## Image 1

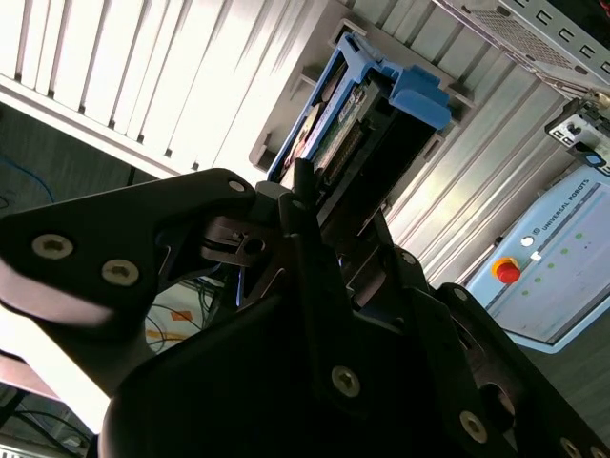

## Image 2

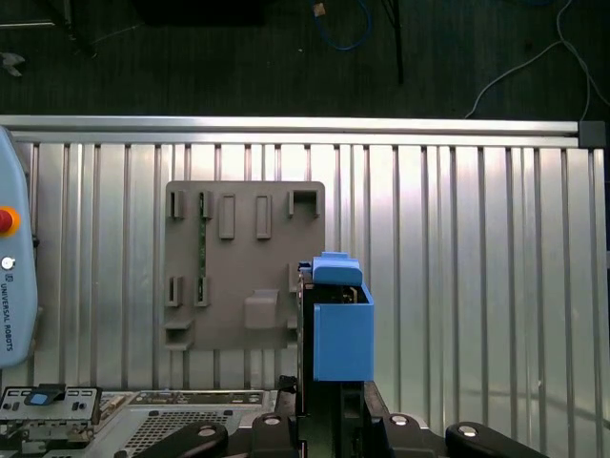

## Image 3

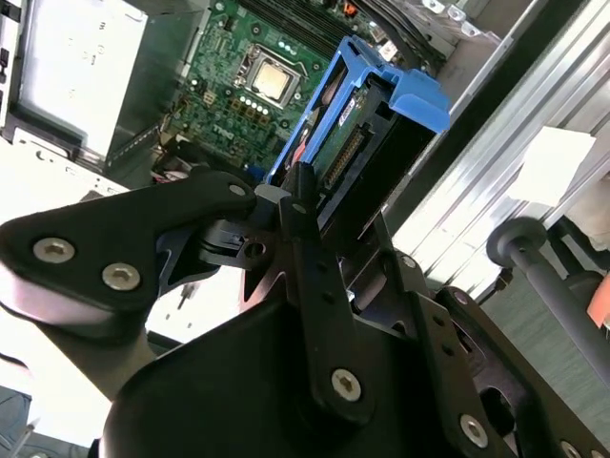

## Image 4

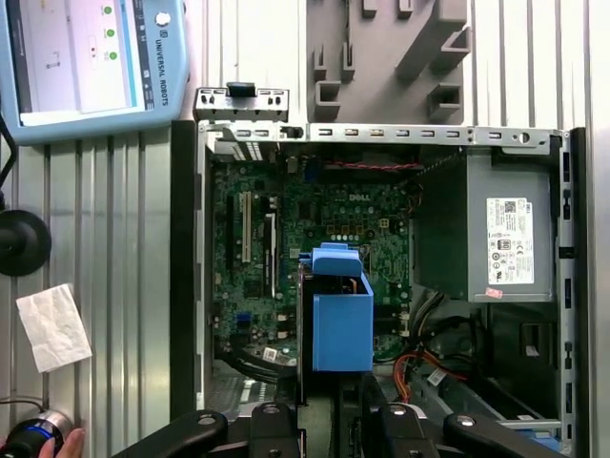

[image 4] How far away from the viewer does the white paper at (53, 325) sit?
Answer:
Around 18.3in
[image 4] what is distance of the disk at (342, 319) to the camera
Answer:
Around 4.9in
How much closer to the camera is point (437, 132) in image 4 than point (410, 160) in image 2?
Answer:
7.5in
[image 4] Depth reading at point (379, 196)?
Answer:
Around 18.7in
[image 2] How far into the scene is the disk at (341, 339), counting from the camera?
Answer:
Around 4.7in
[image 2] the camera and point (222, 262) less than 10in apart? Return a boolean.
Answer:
False
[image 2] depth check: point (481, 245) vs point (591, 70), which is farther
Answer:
Point (591, 70)
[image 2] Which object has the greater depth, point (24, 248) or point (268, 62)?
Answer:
Point (268, 62)
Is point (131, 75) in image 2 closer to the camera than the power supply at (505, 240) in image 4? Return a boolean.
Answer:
False
